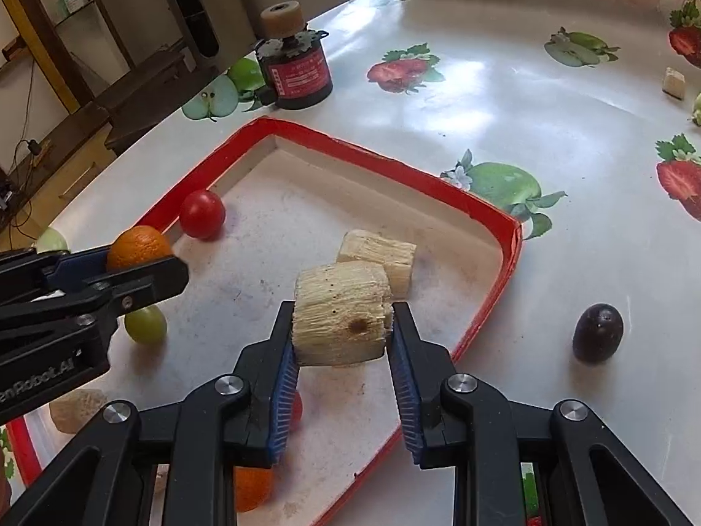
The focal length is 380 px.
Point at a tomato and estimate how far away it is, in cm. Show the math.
Location: (203, 212)
Edges: (196, 238), (208, 190)
Size in pixels = √((208 − 196)² + (238 − 190)²) = 49 px
Physical size ≈ 3.2 cm
Distance = focal length × physical size / size in pixels = 380 × 3.2 / 49 = 24.8 cm
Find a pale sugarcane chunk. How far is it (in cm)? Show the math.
Location: (343, 312)
Edges: (293, 313), (391, 313)
Size in pixels = 391 − 293 = 98 px
Physical size ≈ 2.9 cm
Distance = focal length × physical size / size in pixels = 380 × 2.9 / 98 = 11.2 cm
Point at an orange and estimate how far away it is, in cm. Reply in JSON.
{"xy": [142, 243], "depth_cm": 15.8}
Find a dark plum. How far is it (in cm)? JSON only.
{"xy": [599, 329], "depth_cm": 13.6}
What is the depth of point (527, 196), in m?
0.216
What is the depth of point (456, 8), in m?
0.407
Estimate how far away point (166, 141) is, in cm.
32.1
